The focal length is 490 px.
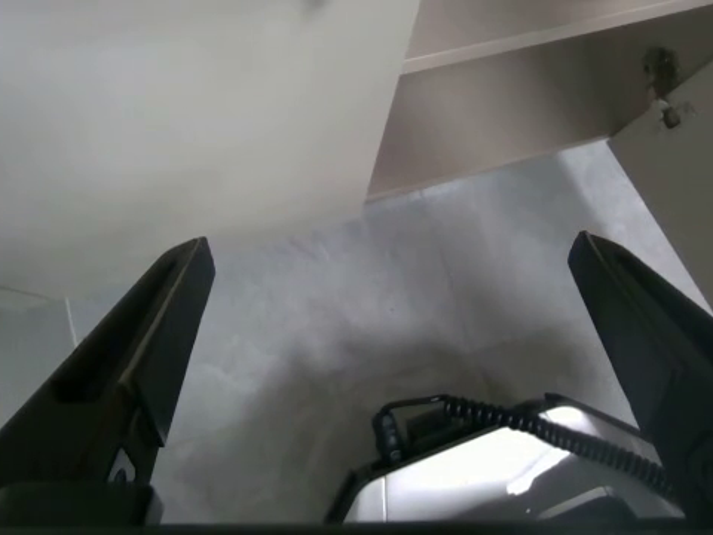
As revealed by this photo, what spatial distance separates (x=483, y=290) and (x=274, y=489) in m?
0.431

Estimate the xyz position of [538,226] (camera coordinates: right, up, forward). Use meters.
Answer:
(0.301, 0.067, 0.803)

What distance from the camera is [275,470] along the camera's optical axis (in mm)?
682

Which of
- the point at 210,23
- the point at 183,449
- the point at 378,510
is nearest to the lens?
the point at 210,23

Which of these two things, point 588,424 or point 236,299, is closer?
point 588,424

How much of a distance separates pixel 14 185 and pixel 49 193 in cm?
2.6

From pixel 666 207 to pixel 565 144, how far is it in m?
0.162

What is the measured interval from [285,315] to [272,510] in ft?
0.895

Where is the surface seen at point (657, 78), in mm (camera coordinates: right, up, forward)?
(375, 236, 602)

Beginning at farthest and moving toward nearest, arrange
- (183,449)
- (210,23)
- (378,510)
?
(183,449), (378,510), (210,23)

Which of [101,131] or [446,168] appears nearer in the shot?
[101,131]

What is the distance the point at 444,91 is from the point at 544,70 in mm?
159

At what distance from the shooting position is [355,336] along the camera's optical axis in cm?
73.2

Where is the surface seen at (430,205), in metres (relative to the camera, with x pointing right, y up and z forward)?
(0.119, 0.100, 0.790)

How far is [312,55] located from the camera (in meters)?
0.292

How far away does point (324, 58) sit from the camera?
0.299 meters

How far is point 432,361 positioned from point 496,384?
10.5 centimetres

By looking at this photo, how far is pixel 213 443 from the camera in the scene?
680 mm

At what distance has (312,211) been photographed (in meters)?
0.586

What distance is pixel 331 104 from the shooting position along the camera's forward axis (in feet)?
1.162

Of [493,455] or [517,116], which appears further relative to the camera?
[517,116]

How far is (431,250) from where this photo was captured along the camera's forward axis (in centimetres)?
77.4

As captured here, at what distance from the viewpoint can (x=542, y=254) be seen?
794 millimetres
